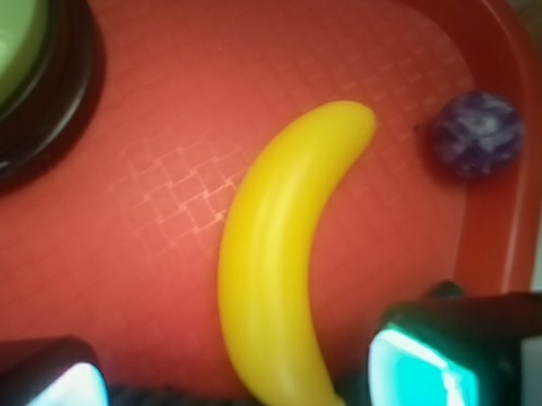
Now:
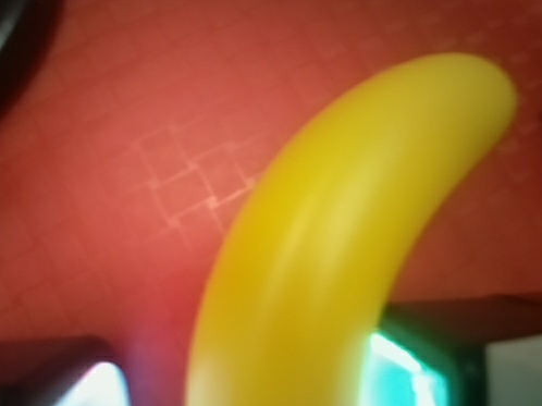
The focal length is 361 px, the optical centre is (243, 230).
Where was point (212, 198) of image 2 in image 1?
[205, 191]
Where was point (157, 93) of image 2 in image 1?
[169, 129]
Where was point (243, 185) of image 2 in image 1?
[223, 183]
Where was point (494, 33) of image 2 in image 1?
[385, 74]
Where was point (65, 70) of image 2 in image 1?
[111, 116]
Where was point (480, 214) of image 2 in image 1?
[371, 194]
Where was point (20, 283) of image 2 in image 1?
[93, 247]
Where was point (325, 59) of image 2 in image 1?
[271, 102]
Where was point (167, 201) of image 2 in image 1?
[178, 194]
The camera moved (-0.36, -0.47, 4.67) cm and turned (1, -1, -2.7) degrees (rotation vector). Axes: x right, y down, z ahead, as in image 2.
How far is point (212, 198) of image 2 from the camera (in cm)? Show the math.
In image 1: (205, 191)
Lens distortion: small
With the camera's turn undone = (205, 191) rotated by (-1, 1, 2.7) degrees = (213, 196)
Parallax in y = 196 - 198 = -2 px, too small to triangulate
Estimated depth ≈ 6.8 cm
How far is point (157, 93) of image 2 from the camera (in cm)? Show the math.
In image 1: (169, 129)
Lens distortion: small
With the camera's turn undone = (169, 129) rotated by (-1, 1, 2.7) degrees = (181, 133)
Parallax in y = 133 - 93 = 40 px
Pixels from centre = 133 - 230 = -97 px
Depth = (focal length * move down - pixels from centre * move ahead) / parallax = (361 * (-0.47) - (-97) * 4.67) / 40 = (-169.67 - (-452.99)) / 40 = 283.32 / 40 = 7.1 cm
